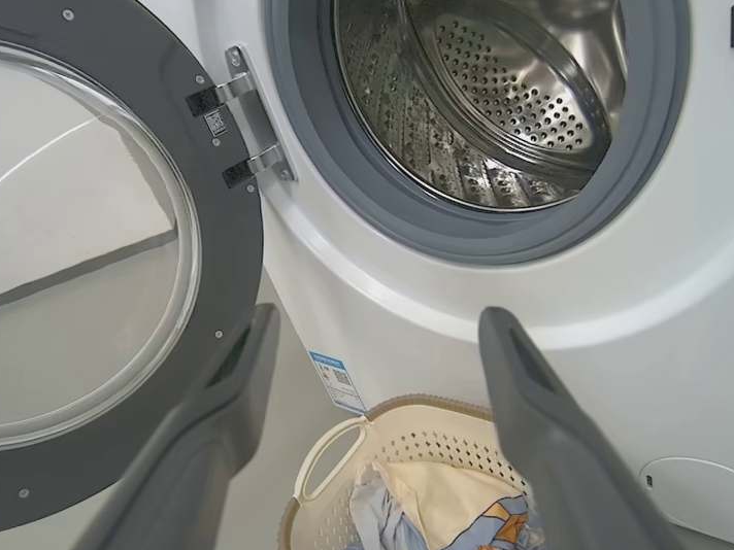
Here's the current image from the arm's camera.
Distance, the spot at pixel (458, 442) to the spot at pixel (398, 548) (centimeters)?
11.5
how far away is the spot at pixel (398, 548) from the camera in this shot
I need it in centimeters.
50.2
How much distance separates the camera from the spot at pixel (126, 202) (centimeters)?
43.8
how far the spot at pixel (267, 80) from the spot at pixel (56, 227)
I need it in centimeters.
22.1
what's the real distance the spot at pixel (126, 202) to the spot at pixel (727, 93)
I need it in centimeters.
44.2
